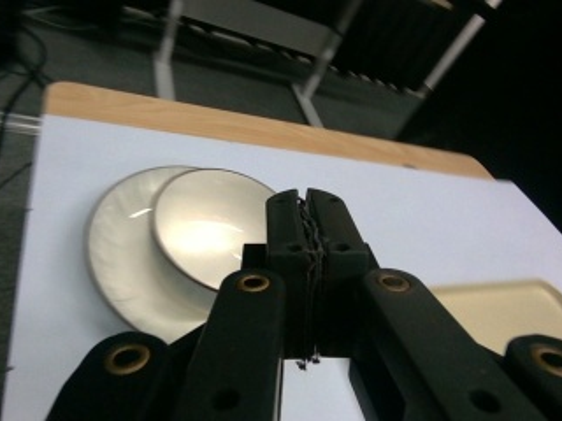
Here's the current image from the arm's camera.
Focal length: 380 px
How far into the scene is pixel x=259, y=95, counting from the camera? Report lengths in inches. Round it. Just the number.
74
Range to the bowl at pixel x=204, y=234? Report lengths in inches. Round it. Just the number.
12
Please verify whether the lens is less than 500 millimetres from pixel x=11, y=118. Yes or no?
No.
